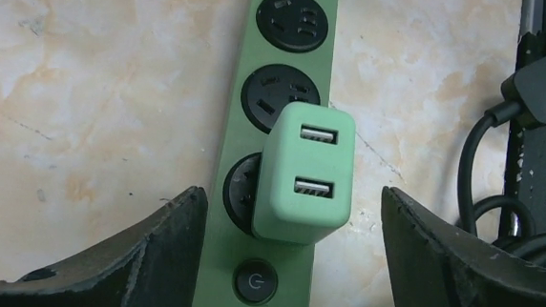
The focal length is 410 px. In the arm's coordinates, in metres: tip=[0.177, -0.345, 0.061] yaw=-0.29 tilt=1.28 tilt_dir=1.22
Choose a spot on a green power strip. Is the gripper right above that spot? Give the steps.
Green power strip: at (292, 55)
Spot straight below the gripper: (293, 197)
Gap right in the picture ≈ 0.003 m
Gap up in the picture ≈ 0.076 m
Picture right, in the arm's axes = (cos(yaw), sin(yaw)) = (cos(-0.29), sin(-0.29)) = (0.958, -0.286)
Picture up, in the arm's axes = (-sin(yaw), cos(yaw)) = (0.286, 0.958)
Move = gap right · picture right + gap up · picture up = 0.003 · (0.958, -0.286) + 0.076 · (0.286, 0.958) = (0.025, 0.072) m
Target = tip + move = (0.177, -0.345) + (0.025, 0.072) = (0.202, -0.273) m
Distance to move = √(0.025² + 0.072²) = 0.076 m
Lined up (within 0.02 m)? 0.076 ≥ 0.02, so no
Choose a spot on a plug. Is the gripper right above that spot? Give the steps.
Plug: at (304, 173)
Spot straight below the gripper: (293, 197)
Gap right in the picture ≈ -0.001 m
Gap up in the picture ≈ 0.001 m
Picture right, in the arm's axes = (cos(yaw), sin(yaw)) = (cos(-0.29), sin(-0.29)) = (0.958, -0.286)
Picture up, in the arm's axes = (-sin(yaw), cos(yaw)) = (0.286, 0.958)
Move = gap right · picture right + gap up · picture up = -0.001 · (0.958, -0.286) + 0.001 · (0.286, 0.958) = (-0.001, 0.001) m
Target = tip + move = (0.177, -0.345) + (-0.001, 0.001) = (0.176, -0.344) m
Distance to move = √((-0.001)² + 0.001²) = 0.001 m
Lined up (within 0.02 m)? 0.001 < 0.02, so yes
